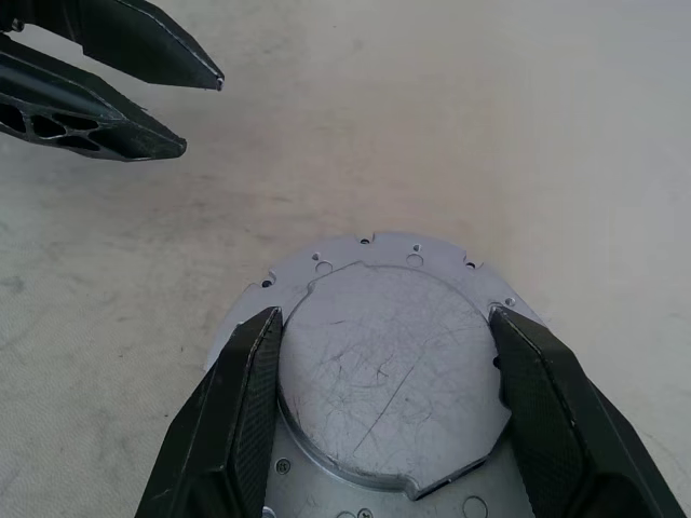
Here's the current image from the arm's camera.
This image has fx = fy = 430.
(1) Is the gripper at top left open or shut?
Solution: Open
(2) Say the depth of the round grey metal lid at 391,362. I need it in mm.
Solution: 96
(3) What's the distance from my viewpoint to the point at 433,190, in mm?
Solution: 177
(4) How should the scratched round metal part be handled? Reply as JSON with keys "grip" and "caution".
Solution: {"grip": "hold it by opposite edges", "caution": "avoid scraping the top surface further"}
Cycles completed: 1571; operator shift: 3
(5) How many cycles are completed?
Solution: 1571 cycles
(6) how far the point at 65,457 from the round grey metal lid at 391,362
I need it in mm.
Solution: 93
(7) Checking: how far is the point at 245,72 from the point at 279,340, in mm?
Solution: 168
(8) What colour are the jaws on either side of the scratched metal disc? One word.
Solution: Black
